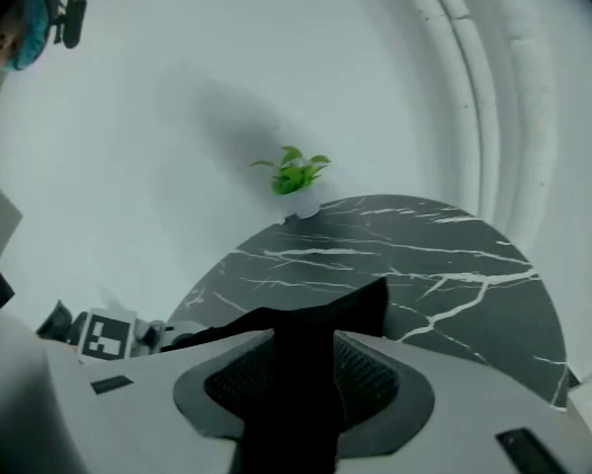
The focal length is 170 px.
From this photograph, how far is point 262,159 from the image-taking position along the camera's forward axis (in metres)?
0.540

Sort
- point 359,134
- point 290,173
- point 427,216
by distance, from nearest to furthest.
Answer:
1. point 427,216
2. point 290,173
3. point 359,134

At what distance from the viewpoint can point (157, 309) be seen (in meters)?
0.718

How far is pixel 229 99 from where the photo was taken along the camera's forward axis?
0.447 m

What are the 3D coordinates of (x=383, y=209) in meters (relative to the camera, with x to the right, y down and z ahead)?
(0.209, -0.069, 0.377)

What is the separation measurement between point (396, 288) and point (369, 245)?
112 millimetres

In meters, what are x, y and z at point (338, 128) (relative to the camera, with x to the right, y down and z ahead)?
(0.142, -0.375, 0.525)

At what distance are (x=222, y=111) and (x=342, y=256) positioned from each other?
56.3 centimetres

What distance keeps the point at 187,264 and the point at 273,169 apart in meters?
0.519

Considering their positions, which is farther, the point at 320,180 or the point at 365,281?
the point at 320,180

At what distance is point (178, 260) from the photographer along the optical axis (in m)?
0.634

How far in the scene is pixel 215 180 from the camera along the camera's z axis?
0.546 meters

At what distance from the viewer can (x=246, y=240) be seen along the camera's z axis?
638 millimetres

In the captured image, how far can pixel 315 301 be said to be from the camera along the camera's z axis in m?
0.253

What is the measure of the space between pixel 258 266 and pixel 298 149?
371mm

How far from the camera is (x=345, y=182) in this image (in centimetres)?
60.7

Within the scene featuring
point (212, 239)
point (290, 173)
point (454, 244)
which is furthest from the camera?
point (212, 239)

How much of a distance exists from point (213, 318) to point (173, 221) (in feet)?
1.450

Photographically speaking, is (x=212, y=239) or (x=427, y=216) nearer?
(x=427, y=216)

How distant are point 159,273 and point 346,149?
925 mm

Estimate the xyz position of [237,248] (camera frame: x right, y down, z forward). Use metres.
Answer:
(-0.218, 0.042, 0.613)

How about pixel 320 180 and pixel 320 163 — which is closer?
pixel 320 163

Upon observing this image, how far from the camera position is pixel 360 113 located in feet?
1.667
